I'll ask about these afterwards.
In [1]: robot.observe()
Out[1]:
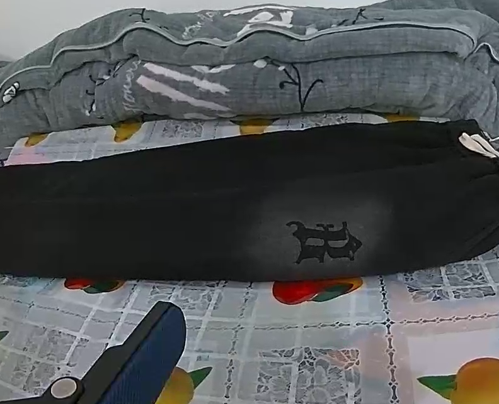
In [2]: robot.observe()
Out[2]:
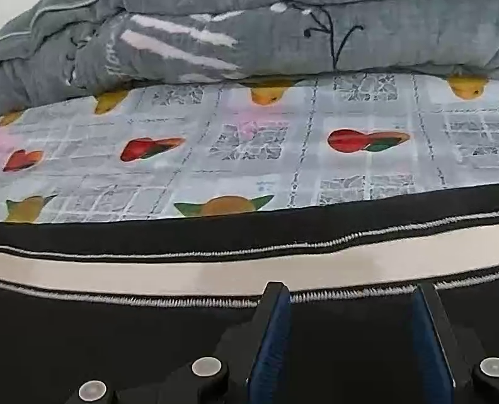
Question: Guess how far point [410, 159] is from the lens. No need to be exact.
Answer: about 33 centimeters

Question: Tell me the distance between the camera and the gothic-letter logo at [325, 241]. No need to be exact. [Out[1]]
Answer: about 37 centimeters

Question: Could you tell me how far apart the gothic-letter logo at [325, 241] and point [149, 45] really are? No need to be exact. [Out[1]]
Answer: about 51 centimeters

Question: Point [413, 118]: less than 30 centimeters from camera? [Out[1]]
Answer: no

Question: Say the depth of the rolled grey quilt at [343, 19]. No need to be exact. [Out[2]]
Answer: about 40 centimeters

